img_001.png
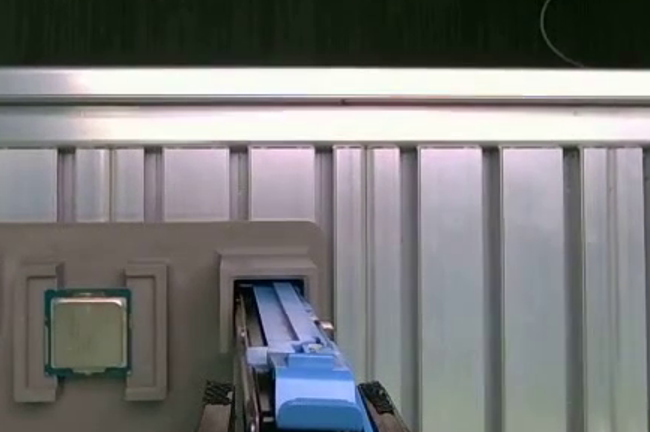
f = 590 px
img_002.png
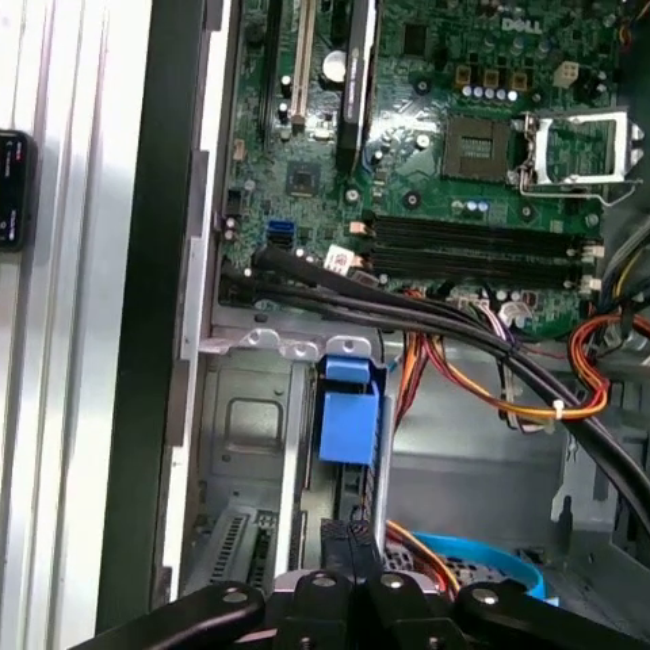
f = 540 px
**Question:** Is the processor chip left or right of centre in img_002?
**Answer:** right

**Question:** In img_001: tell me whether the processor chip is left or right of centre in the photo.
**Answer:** left

